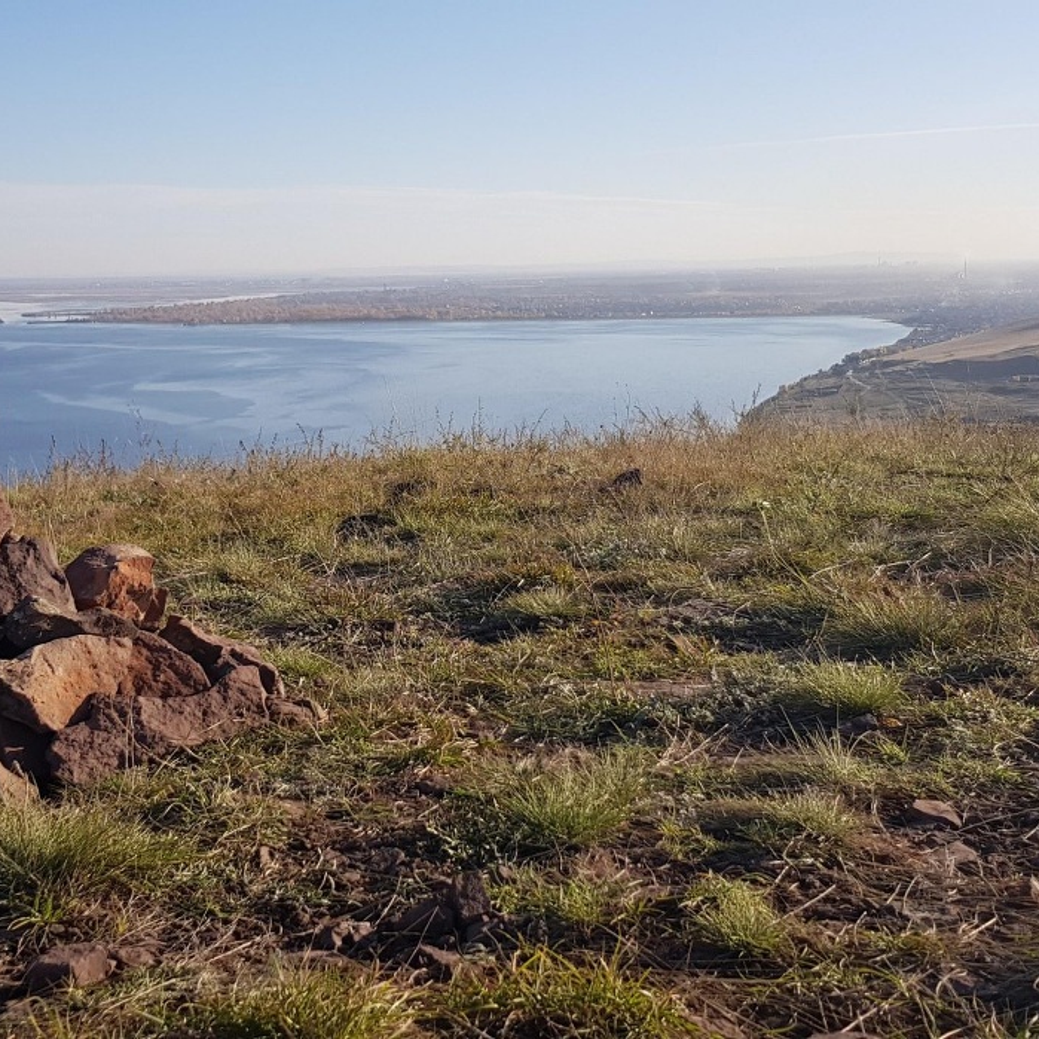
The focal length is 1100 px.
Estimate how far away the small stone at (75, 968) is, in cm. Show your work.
Endpoints: (24, 972), (115, 960)
Real size ≈ 22.0 cm
Apparent size = √((115 − 24)² + (972 − 960)²) = 92 px
Distance from the camera = focal length × real size / apparent size = 1100 × 22.0 / 92 = 263.0 cm
